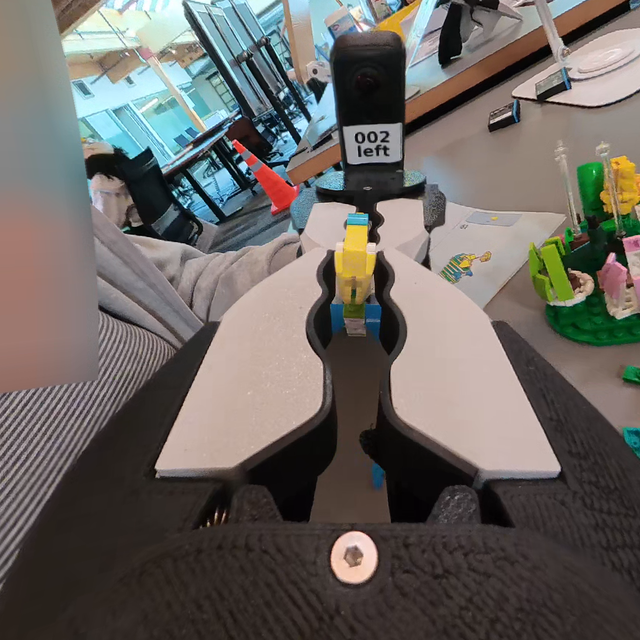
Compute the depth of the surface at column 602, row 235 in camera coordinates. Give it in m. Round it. 0.19 metres.
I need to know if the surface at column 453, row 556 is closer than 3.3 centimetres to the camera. No.
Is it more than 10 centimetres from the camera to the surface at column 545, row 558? No.
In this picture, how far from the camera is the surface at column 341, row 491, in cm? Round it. 24 centimetres.
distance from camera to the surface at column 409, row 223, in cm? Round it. 20 centimetres.
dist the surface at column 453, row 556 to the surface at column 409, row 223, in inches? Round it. 7 inches.
